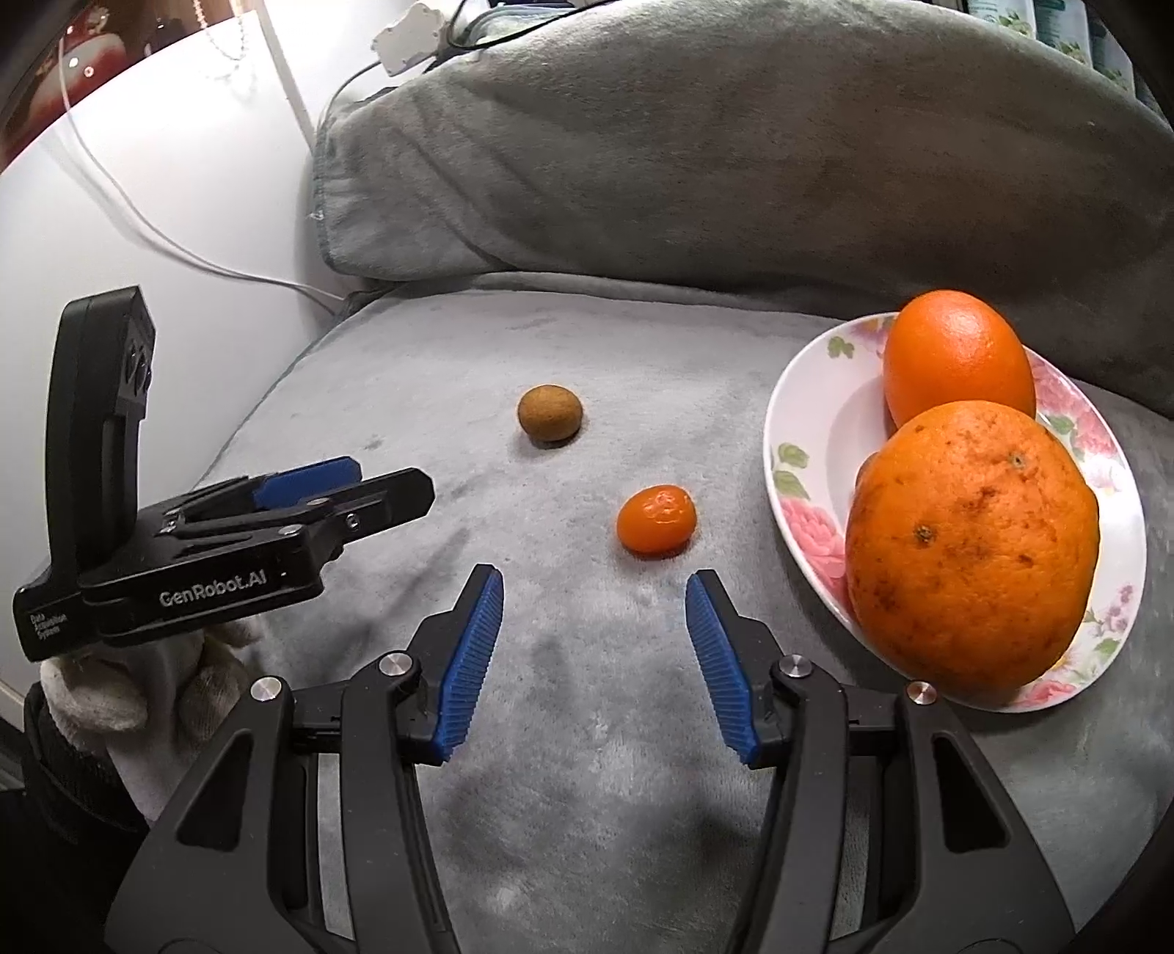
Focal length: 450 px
Query: After the brown fruit located at column 548, row 409 and the smooth orange located at column 947, row 349 trade places, the brown fruit located at column 548, row 409 ends up on which side of where it started in the image, left or right?
Result: right
Query: In a vertically flipped version of this photo, is the smooth orange located at column 947, row 349 on the left or right?
Result: right
Query: Poking the floral plate located at column 825, row 412 so it moves toward the image's vertical centre line: left or right side?
Result: right
